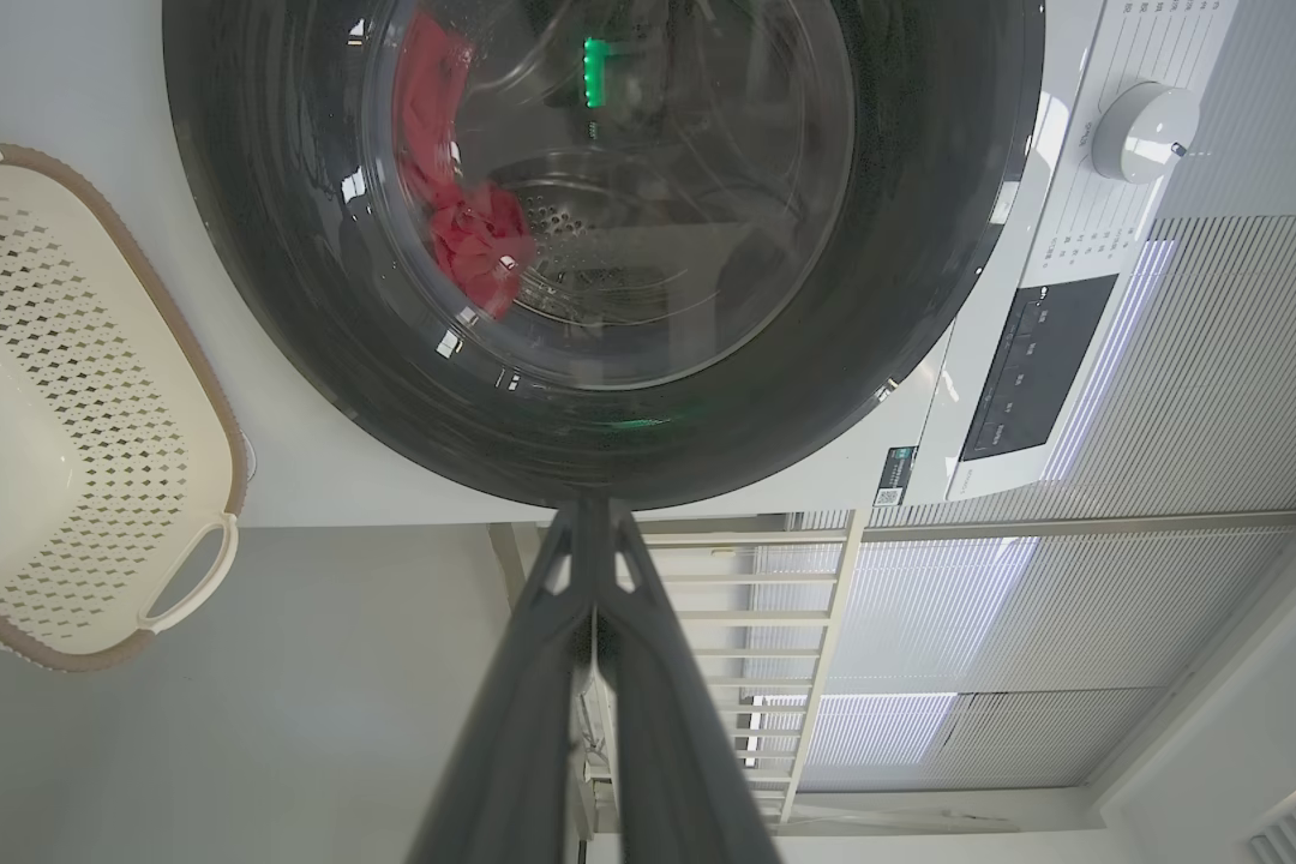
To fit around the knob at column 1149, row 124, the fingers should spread 5.3 cm.
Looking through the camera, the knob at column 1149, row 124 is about 32.9 cm away.
